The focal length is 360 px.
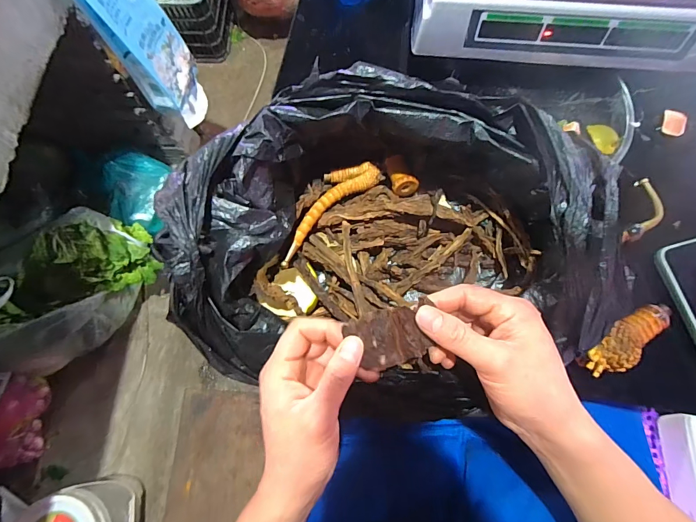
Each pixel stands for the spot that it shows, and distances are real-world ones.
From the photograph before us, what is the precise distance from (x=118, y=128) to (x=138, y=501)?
1.053 m

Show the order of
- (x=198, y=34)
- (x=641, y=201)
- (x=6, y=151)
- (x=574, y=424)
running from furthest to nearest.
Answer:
(x=198, y=34) → (x=6, y=151) → (x=641, y=201) → (x=574, y=424)

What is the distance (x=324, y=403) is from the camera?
0.241 meters

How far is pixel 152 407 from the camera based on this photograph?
42.55 inches

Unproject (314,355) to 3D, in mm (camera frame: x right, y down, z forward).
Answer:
(-28, 77, 295)

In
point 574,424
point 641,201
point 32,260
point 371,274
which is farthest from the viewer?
point 32,260

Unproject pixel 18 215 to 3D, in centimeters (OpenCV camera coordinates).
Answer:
(-94.4, -13.1, 102.9)

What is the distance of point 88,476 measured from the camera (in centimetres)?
106.5

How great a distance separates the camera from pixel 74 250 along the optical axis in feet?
3.002

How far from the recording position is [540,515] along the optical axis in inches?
13.61

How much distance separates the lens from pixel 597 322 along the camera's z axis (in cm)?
27.0

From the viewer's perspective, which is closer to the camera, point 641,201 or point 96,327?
point 641,201

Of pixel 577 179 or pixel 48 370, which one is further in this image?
pixel 48 370

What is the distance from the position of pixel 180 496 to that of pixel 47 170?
0.980 m

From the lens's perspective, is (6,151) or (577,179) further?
(6,151)

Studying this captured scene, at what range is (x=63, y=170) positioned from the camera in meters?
1.011

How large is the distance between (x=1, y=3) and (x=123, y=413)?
1.017 metres

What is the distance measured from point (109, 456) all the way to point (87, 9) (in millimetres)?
1140

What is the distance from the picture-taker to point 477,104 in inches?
11.69

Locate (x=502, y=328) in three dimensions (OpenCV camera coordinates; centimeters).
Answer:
(11.0, 4.8, 25.5)

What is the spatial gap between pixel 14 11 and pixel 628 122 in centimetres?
93.8

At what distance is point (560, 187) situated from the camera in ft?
0.851

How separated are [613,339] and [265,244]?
0.308 meters
